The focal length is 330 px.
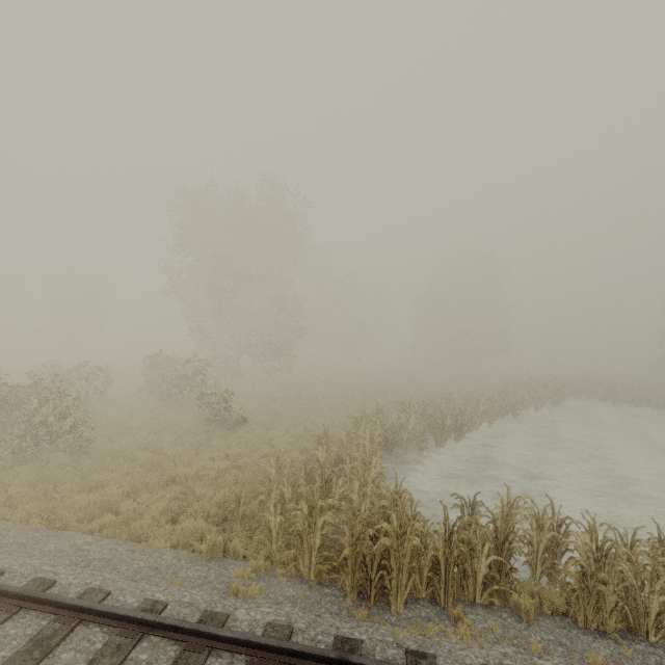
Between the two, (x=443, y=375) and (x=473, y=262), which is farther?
(x=473, y=262)

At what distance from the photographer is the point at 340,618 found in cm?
537

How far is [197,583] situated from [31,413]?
365 inches

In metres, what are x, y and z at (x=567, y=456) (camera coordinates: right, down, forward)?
(11.32, 5.97, 16.00)

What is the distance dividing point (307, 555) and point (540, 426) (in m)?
20.3

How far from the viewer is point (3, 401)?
11922 millimetres

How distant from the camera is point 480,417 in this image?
66.2 ft

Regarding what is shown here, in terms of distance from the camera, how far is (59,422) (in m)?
11.3

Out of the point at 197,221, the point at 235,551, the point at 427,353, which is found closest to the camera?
the point at 235,551

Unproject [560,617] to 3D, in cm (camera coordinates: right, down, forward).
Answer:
(395, 494, 576)

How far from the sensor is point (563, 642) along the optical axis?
17.2ft

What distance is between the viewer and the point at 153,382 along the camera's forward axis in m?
21.8

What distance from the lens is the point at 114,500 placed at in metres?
8.34

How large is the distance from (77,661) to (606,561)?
26.5 ft

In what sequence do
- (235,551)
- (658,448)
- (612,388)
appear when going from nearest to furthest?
(235,551)
(658,448)
(612,388)

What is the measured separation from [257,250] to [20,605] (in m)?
25.9

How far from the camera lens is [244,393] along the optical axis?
23.4m

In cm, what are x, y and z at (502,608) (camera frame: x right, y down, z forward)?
(301, 488, 588)

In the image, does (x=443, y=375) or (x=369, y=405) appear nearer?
(x=369, y=405)

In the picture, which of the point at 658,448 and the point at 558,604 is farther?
the point at 658,448

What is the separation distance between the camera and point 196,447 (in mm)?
13352

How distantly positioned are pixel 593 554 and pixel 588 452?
14.3 m
